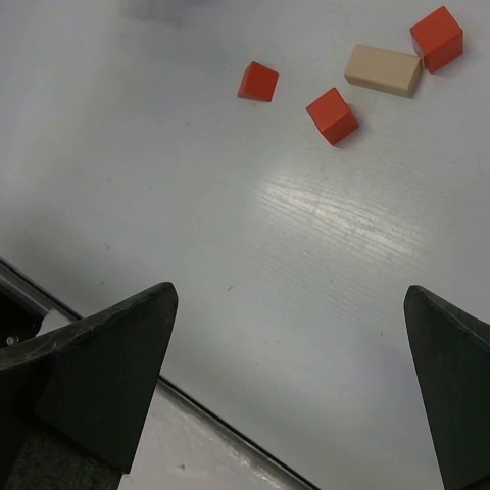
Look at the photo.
Which of the red cube at (258, 81) or the tan bar at (383, 69) would a right-to-left scan of the image pass over first?
The tan bar.
In Hebrew reading order, which of the tan bar at (383, 69) or the red cube at (258, 81) would be read first?
The tan bar.
